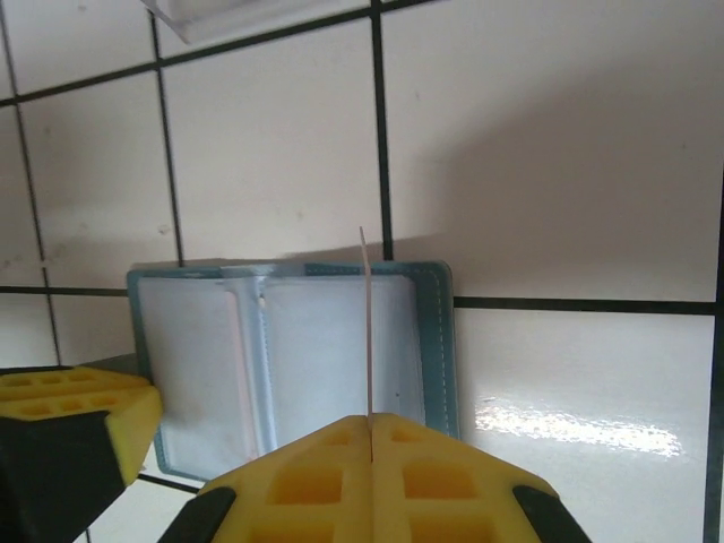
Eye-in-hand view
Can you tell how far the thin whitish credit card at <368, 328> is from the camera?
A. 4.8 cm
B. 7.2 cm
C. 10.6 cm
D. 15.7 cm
D.
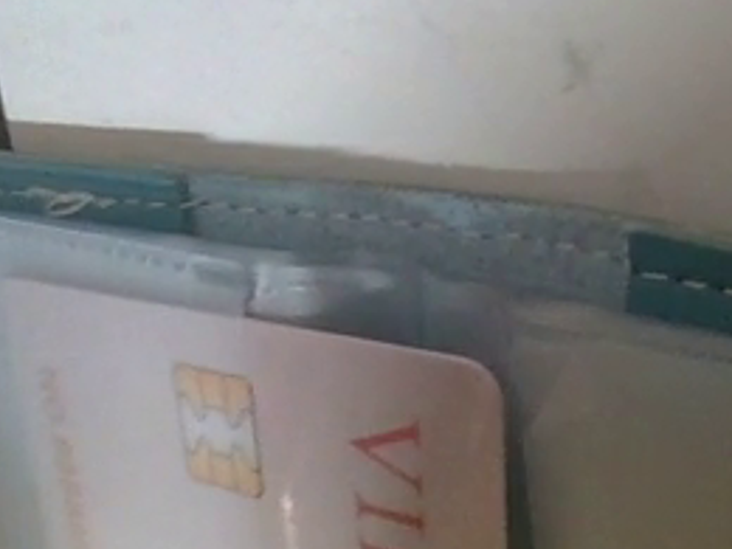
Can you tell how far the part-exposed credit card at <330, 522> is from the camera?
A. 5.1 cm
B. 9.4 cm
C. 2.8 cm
B.
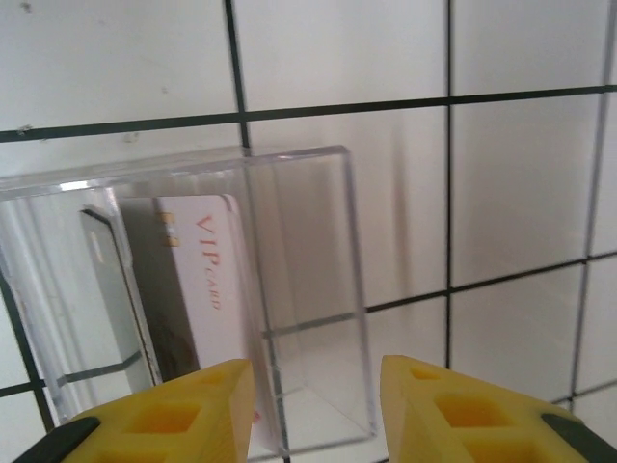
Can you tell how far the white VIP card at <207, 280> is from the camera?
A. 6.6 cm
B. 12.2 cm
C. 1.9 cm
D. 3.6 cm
B.
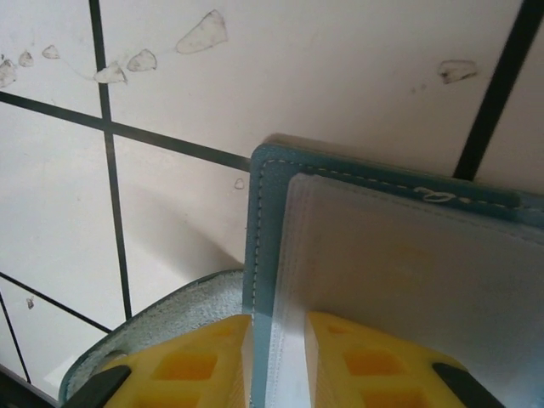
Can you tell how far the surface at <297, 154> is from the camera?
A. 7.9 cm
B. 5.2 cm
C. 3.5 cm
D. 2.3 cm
A.
